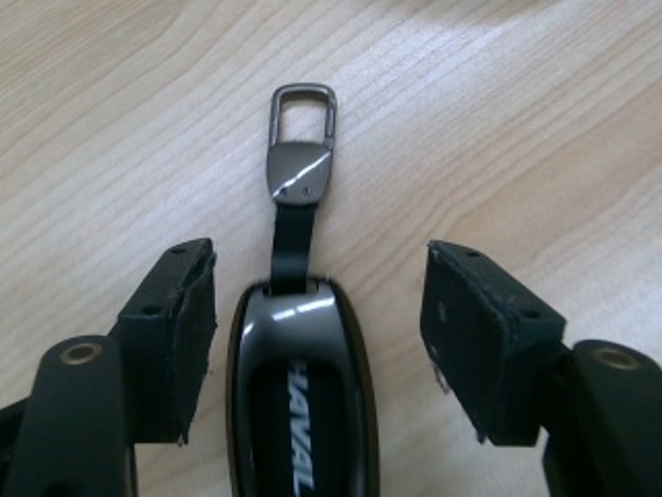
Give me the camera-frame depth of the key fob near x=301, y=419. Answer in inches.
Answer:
4.8 inches
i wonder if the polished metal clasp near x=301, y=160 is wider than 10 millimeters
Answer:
Yes
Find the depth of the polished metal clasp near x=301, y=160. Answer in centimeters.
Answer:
13.8 centimeters
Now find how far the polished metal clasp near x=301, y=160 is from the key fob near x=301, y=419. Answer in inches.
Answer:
3.0 inches
